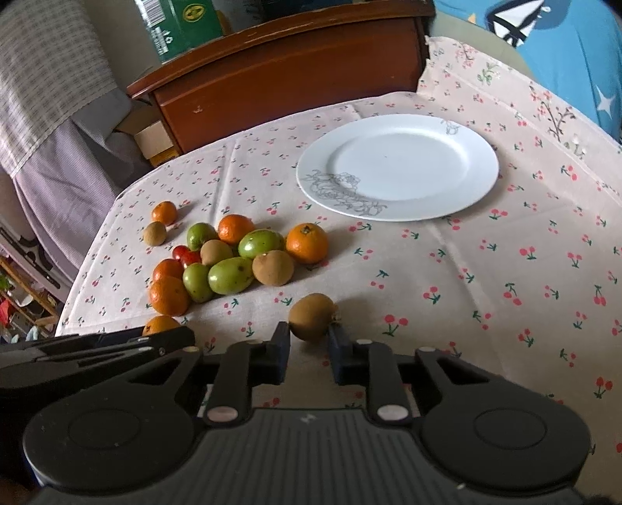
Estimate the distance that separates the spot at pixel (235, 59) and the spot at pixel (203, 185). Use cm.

20.3 centimetres.

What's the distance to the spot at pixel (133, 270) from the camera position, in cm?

28.2 centimetres.

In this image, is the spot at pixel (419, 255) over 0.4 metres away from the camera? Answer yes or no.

No.

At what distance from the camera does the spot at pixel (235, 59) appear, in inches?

13.7 inches.

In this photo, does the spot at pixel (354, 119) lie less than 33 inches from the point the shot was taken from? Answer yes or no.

Yes.

